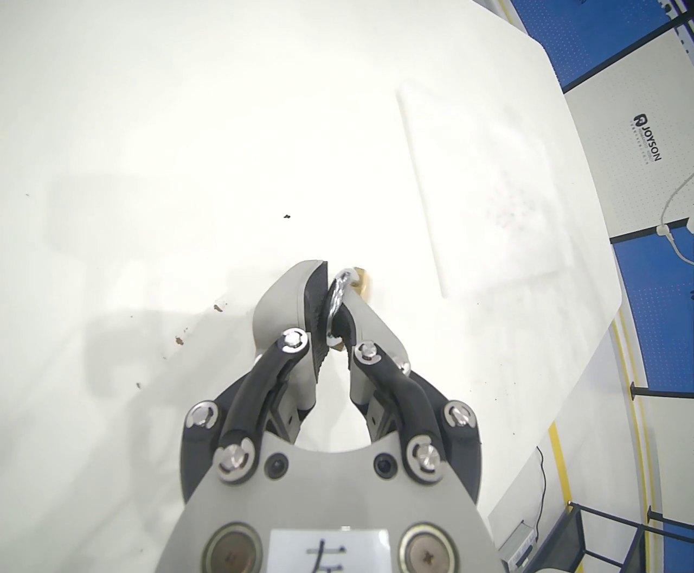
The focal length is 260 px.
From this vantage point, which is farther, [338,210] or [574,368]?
[574,368]

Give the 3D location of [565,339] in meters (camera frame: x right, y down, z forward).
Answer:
(0.319, 0.073, 0.346)

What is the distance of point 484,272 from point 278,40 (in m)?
0.266

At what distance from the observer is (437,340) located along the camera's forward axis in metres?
0.218

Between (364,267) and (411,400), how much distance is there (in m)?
0.123

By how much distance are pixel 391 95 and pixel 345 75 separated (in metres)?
0.049

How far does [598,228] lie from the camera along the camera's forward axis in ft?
1.596

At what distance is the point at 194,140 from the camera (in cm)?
14.1

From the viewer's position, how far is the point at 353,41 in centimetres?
21.2

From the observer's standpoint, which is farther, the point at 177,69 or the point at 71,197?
the point at 177,69

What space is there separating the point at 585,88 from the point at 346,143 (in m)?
3.209

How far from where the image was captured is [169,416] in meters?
0.121

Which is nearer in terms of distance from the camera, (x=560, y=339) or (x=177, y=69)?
(x=177, y=69)

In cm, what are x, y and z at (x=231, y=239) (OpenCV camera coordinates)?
(-5.9, -2.7, 14.5)

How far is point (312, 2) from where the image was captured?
19.6cm

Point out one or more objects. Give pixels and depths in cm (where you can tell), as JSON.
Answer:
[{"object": "thin white mat", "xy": [477, 189], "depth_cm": 27.3}, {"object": "steel shackle", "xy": [333, 303]}]

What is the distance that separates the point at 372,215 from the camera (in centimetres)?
19.8

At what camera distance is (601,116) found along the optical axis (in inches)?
77.65
